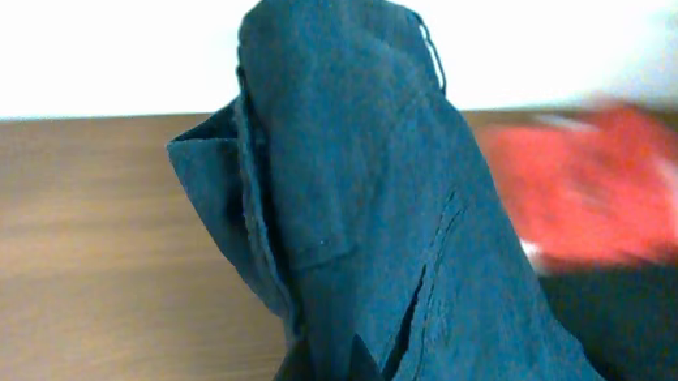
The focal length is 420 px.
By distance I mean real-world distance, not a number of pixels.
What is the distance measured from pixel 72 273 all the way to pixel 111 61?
0.583 ft

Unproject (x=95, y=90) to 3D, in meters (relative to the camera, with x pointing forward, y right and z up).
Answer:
(0.373, -0.218, 0.090)

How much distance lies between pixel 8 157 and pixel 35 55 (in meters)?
0.106

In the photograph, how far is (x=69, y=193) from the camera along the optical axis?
14.39 inches

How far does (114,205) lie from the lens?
368 millimetres

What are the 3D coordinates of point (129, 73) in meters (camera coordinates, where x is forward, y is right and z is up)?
(0.359, -0.180, 0.100)

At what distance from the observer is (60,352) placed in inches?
12.48

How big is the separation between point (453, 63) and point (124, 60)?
288mm

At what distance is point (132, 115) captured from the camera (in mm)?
405

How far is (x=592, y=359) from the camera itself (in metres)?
0.345

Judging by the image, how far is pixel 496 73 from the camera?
420 millimetres

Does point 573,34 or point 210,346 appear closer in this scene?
point 210,346

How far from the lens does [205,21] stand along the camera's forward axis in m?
0.318

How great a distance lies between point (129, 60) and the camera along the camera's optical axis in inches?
13.57

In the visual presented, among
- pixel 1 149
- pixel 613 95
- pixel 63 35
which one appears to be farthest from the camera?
pixel 613 95

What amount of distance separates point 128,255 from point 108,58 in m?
0.164

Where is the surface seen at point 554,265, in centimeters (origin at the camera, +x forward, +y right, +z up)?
(37.9, 19.2, -6.7)

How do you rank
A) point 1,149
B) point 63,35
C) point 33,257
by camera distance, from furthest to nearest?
point 1,149
point 33,257
point 63,35

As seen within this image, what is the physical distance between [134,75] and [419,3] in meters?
0.244

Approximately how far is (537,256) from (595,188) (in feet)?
0.322

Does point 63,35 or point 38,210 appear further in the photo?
point 38,210

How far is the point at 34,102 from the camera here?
378 mm

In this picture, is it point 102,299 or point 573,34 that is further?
point 573,34
